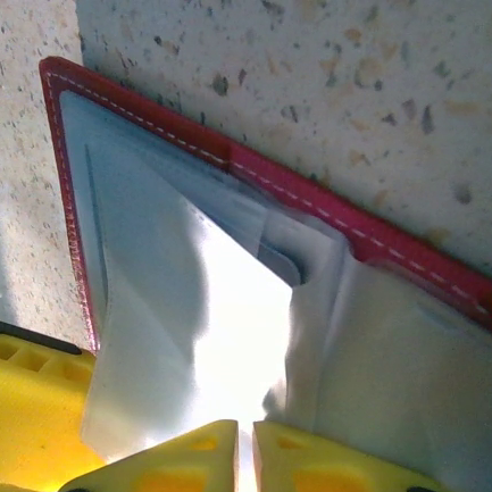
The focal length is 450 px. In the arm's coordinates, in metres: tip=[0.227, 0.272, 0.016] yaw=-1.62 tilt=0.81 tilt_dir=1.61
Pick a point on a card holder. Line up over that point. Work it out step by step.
Card holder: pixel (420, 267)
Where the gripper would land: (275, 420)
Offset right in the picture ≈ 0.026 m
Offset up in the picture ≈ 0.049 m
Picture right, in the arm's axes = (cos(yaw), sin(yaw)) = (cos(-1.62), sin(-1.62)) = (-0.049, -0.999)
Picture up, in the arm's axes = (-sin(yaw), cos(yaw)) = (0.999, -0.049)
Move = offset right * picture right + offset up * picture up = 0.026 * (-0.049, -0.999) + 0.049 * (0.999, -0.049) = (0.048, -0.028) m
Goal = tip + move = (0.227, 0.272) + (0.048, -0.028) = (0.275, 0.244) m
Length of the move = sqrt(0.048^2 + (-0.028)^2) = 0.056 m
Already lined up (within 0.02 m)? 0.056 >= 0.02, so no
